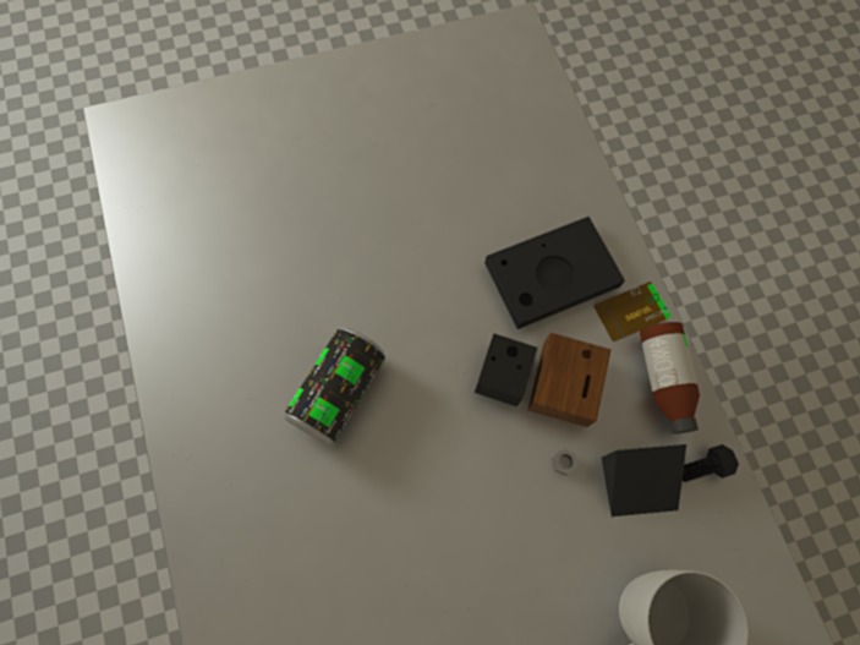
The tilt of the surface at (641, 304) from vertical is 90°.
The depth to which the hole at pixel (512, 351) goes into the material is 1.0 centimeters.
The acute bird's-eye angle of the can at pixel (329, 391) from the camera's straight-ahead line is 26°.
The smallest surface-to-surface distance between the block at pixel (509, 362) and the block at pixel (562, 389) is 1.0 centimeters.
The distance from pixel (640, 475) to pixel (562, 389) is 12.7 centimeters.
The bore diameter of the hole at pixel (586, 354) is 1.2 centimeters.
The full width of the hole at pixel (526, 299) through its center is 1.8 centimeters.
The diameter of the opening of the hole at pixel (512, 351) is 1.4 centimeters.
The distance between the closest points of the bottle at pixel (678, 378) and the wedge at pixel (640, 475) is 1.8 centimeters.
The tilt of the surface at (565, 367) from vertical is 90°.
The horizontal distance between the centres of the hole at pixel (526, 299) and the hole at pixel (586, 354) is 9.9 centimeters.
